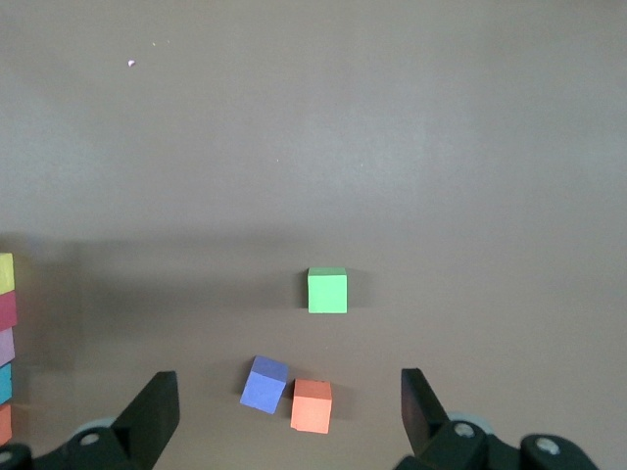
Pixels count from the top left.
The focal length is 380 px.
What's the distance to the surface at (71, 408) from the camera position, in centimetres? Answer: About 65.6 cm.
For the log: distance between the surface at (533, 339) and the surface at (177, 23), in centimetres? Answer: About 79.1 cm.
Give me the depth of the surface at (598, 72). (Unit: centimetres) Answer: About 60.9 cm.
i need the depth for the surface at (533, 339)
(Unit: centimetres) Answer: About 66.3 cm.
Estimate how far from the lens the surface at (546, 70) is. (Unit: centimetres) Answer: About 60.6 cm.
